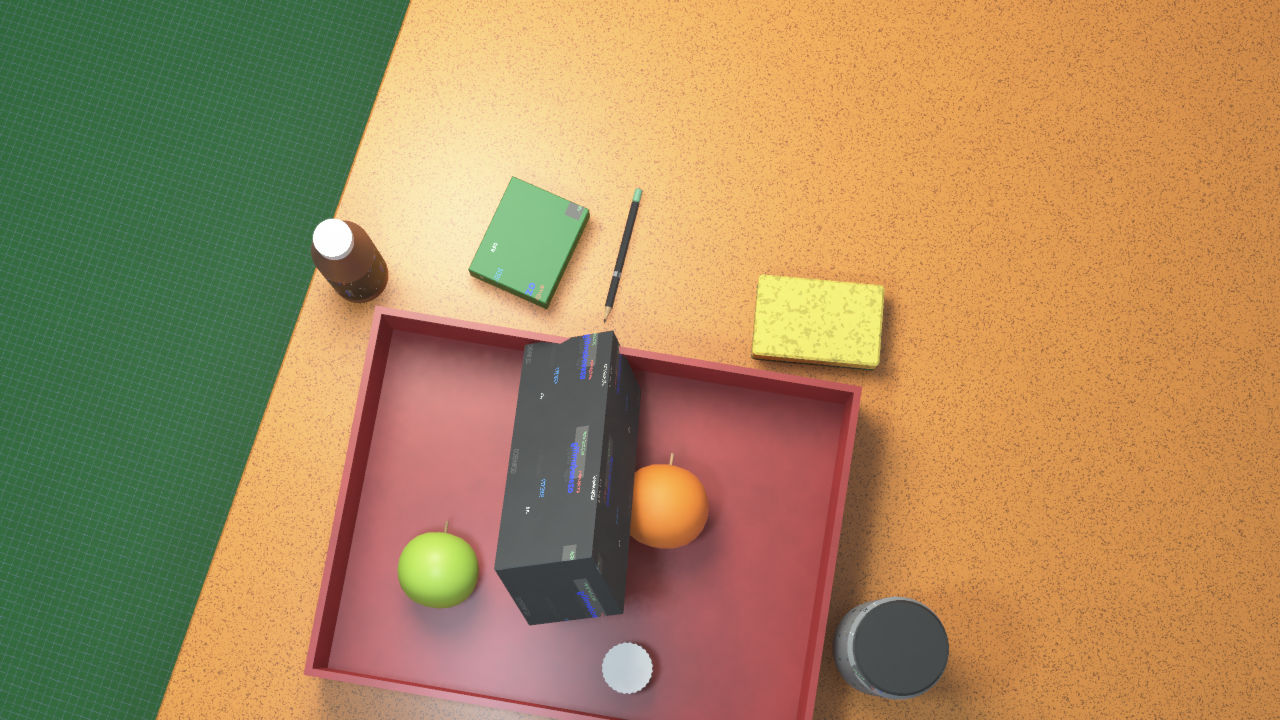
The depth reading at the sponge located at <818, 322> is 152 cm.
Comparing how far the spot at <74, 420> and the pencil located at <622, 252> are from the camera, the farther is the spot at <74, 420>.
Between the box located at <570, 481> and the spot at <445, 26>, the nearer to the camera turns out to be the box located at <570, 481>.
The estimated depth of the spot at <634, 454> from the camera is 146 cm.
